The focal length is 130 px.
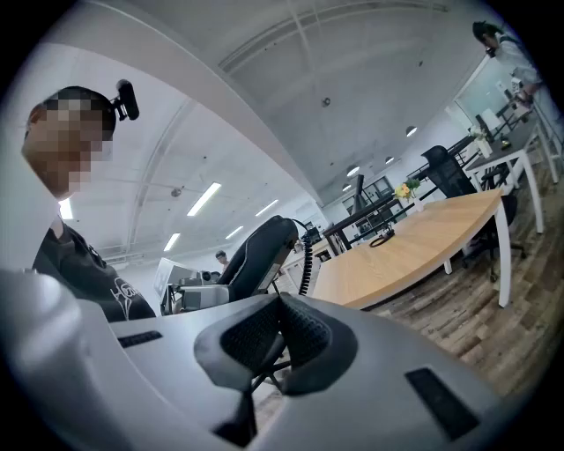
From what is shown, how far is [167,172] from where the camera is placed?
7.162ft

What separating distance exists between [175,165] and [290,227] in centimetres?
325.6

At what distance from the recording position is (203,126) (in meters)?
1.848

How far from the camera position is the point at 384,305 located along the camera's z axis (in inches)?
14.88

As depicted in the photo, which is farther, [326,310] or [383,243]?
[383,243]

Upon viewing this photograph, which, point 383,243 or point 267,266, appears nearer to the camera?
point 267,266

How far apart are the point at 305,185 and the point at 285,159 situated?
151.9cm

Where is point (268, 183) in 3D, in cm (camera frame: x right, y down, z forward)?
(-46.1, -148.6, 437.1)

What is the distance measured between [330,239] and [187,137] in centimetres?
289.9

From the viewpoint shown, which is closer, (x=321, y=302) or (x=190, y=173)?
(x=321, y=302)

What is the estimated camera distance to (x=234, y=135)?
7.820 ft

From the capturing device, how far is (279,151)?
5.186ft

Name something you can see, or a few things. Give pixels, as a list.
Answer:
- black coiled cord (307,262)

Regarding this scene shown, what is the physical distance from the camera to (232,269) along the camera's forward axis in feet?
0.540

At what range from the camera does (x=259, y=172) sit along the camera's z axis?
3.720m

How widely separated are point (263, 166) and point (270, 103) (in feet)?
5.674

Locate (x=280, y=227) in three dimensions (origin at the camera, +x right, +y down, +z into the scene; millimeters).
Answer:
(-2, 0, 166)

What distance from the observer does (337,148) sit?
387.9cm
